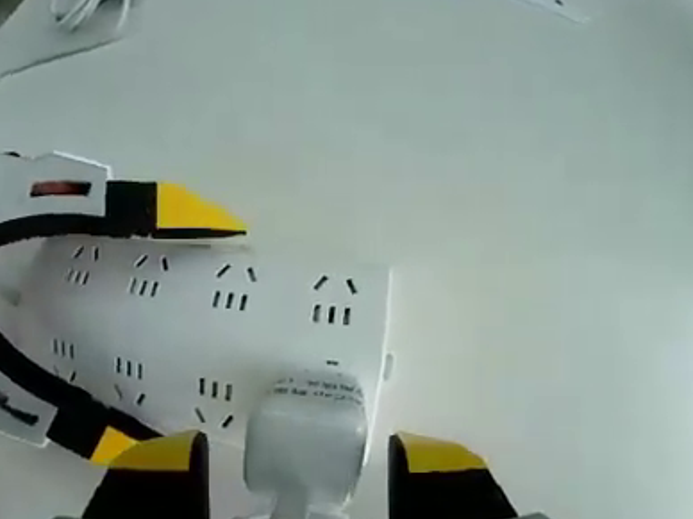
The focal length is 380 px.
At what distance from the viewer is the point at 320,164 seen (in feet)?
0.629

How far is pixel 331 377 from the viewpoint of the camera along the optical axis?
0.133m

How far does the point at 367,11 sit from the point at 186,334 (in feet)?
0.788

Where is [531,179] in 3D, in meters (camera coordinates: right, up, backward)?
(0.104, 0.046, -0.191)

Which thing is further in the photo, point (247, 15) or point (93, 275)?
point (247, 15)

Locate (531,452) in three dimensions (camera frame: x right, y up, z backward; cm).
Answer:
(9.3, -9.0, -15.1)

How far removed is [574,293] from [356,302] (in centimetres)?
11.9

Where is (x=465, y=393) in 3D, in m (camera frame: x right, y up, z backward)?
(0.056, -0.060, -0.160)

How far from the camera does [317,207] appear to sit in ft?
0.607

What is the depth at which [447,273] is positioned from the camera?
176mm

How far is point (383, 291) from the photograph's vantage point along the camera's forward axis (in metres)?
0.152

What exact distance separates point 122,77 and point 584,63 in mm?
346

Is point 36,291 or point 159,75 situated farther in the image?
point 159,75

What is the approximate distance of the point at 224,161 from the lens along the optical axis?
19.3 centimetres

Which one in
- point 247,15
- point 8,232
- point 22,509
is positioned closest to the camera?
point 8,232

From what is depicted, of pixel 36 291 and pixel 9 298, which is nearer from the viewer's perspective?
pixel 36 291

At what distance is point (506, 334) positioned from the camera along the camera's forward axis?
0.551 feet

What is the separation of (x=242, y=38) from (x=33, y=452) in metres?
0.300

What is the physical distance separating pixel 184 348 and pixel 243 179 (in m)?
0.094

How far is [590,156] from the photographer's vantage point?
198 millimetres

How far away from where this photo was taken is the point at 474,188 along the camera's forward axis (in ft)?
0.620

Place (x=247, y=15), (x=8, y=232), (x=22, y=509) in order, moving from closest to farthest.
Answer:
(x=8, y=232), (x=22, y=509), (x=247, y=15)

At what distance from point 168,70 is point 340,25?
0.120 metres
